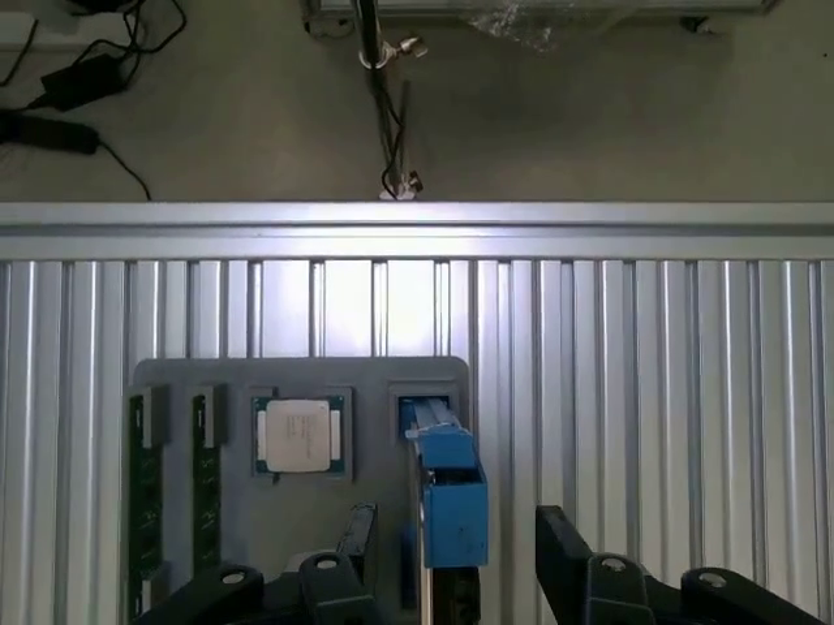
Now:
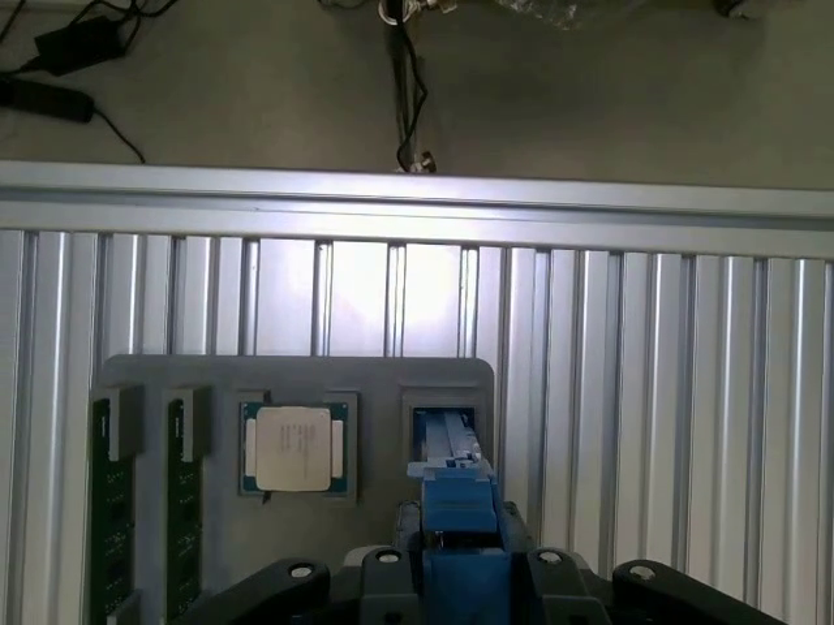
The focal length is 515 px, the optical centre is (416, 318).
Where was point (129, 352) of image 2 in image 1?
[154, 357]
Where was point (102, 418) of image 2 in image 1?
[136, 411]
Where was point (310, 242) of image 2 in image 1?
[305, 262]
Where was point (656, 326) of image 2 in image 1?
[603, 322]
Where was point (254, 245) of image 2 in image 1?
[258, 266]
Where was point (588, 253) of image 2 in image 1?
[544, 263]
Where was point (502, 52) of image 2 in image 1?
[483, 74]
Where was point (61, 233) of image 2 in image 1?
[93, 262]
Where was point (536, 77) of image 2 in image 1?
[516, 96]
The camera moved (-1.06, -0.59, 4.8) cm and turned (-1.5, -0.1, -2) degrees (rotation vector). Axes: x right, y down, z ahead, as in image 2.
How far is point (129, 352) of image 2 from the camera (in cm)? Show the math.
In image 1: (154, 357)
Lens distortion: small
Corrected for the turn = (154, 357) rotated by (1.5, 0.1, 2) degrees = (155, 334)
Shift in x = 155 - 129 = 26 px
Pixels from centre = 155 - 416 = -261 px
Depth = (focal length × move right - pixels from centre × move ahead) / shift = (515 × (-1.06) - (-261) × 4.8) / 26 = (-545.9 - (-1252.8)) / 26 = 706.9 / 26 = 27.2 cm
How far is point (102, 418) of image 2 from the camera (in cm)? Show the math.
In image 1: (136, 411)
Lens distortion: small
Corrected for the turn = (136, 411) rotated by (1.5, 0.1, 2) degrees = (135, 387)
Shift in x = 135 - 102 = 33 px
Pixels from centre = 135 - 416 = -281 px
Depth = (focal length × move right - pixels from centre × move ahead) / shift = (515 × (-1.06) - (-281) × 4.8) / 33 = (-545.9 - (-1348.8)) / 33 = 802.9 / 33 = 24.3 cm
